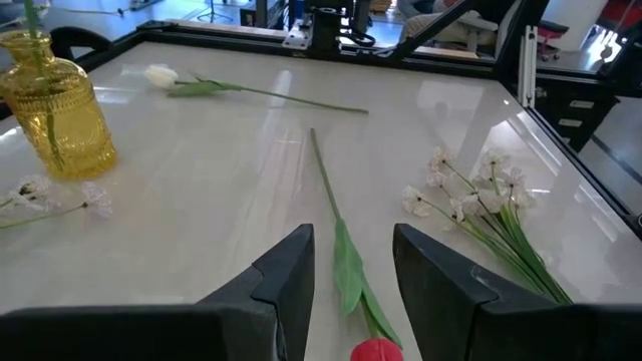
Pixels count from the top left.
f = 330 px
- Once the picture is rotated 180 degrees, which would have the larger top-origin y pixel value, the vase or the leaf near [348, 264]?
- the vase
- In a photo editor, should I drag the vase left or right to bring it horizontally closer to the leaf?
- right
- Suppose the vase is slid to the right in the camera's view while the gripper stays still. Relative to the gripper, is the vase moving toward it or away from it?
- toward it
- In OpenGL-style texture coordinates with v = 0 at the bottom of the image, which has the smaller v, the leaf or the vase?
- the leaf
